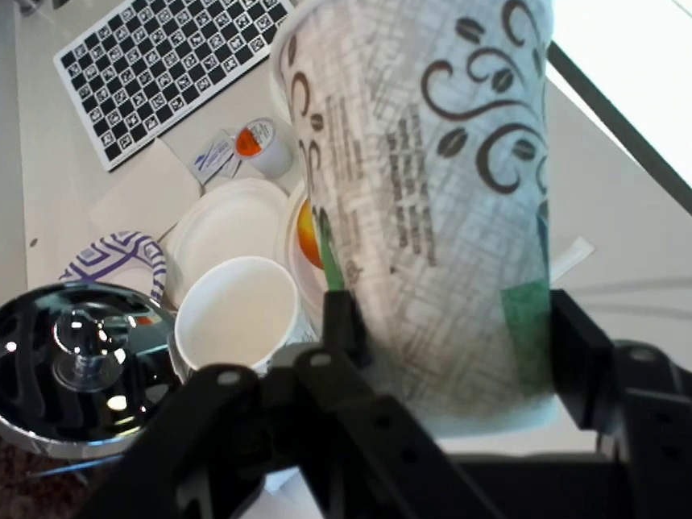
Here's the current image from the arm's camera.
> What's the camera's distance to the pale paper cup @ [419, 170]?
It's 14.1cm away.
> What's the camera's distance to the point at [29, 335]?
It's 35.8cm away.
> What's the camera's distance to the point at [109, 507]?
It's 8.5cm away.
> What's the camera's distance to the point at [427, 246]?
It's 14.3cm away.
